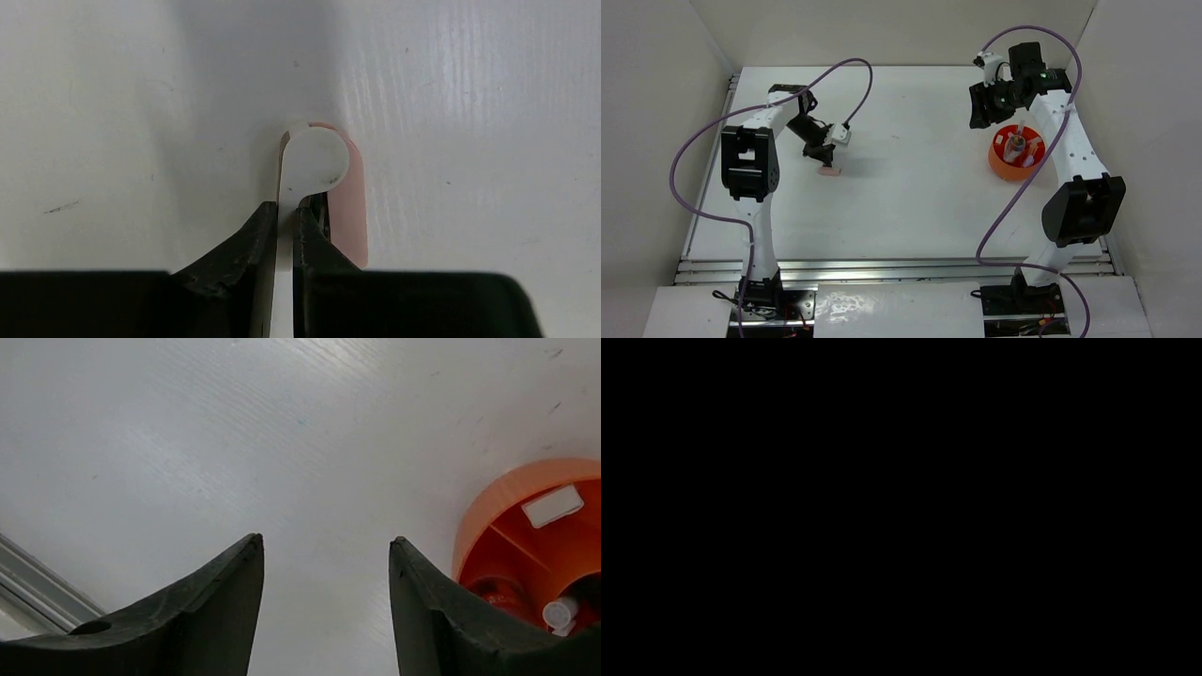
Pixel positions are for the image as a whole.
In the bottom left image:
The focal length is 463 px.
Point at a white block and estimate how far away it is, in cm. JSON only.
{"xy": [552, 506], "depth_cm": 25.6}
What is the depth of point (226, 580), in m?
0.10
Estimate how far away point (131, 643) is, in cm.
6.3
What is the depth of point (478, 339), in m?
0.32
